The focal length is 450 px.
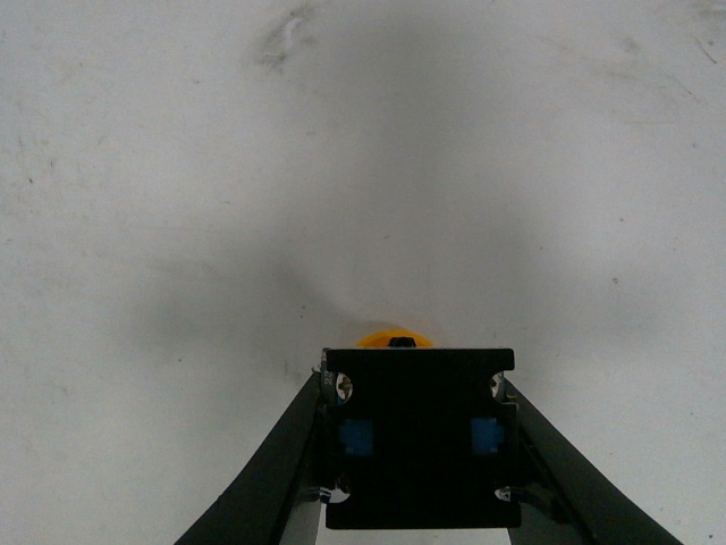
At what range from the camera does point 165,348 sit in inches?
6.03

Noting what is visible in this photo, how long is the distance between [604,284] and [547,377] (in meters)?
0.039

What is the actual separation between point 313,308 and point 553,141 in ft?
0.352

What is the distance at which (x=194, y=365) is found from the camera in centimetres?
15.3

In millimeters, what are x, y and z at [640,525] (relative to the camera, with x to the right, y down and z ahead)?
(39, 34, 62)

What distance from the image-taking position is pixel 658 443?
0.499 ft

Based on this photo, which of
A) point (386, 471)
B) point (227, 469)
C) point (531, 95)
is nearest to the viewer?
point (386, 471)

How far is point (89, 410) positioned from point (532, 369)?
15.0 centimetres

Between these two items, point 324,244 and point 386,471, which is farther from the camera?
point 324,244

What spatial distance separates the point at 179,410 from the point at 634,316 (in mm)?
160

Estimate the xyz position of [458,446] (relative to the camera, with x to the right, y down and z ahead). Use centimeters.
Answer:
(1.6, 2.8, 7.6)

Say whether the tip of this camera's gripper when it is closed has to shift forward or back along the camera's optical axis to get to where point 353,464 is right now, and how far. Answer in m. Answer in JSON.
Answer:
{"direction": "back", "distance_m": 0.026}

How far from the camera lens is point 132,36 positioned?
0.170 m

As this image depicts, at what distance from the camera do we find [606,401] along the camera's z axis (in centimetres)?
15.4

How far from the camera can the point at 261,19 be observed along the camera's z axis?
0.173 metres

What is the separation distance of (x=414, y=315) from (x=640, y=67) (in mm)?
130

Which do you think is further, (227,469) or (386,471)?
(227,469)

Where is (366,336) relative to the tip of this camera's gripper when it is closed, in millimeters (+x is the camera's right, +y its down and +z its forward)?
(-8, -2, 53)

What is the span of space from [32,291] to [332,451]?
13.7 centimetres

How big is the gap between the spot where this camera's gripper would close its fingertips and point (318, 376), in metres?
0.020

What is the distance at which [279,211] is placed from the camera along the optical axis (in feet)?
0.529

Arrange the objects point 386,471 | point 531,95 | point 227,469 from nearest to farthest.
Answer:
point 386,471 → point 227,469 → point 531,95

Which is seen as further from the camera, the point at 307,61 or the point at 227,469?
the point at 307,61

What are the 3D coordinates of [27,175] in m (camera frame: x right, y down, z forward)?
(-0.121, -0.037, 0.162)

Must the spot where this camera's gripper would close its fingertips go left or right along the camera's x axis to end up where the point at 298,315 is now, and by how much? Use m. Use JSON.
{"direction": "left", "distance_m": 0.031}

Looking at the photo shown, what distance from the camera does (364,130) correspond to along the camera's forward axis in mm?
166

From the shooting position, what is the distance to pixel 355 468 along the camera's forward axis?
0.249 feet
